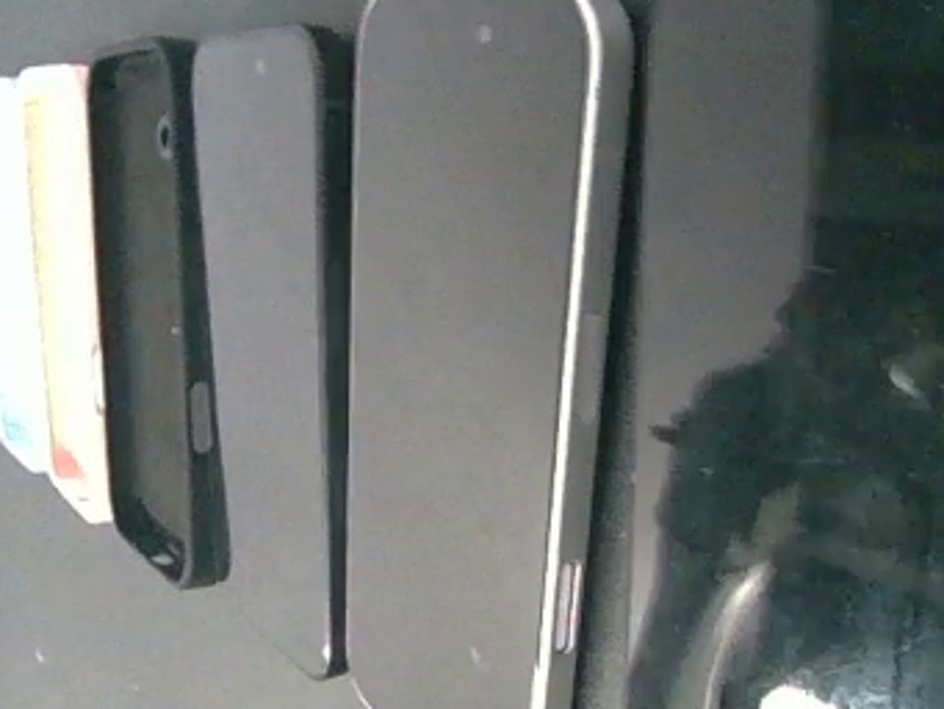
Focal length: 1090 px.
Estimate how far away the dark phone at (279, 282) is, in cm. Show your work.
True size ≈ 14.6 cm
Opposite edges: (266, 32), (300, 665)
Size in pixels = √((300 - 266)² + (665 - 32)²) = 634 px
Depth = focal length × true size / size in pixels = 1090 × 14.6 / 634 = 25.1 cm
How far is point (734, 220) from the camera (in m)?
0.146
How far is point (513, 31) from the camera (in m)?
0.169
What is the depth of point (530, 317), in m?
0.178
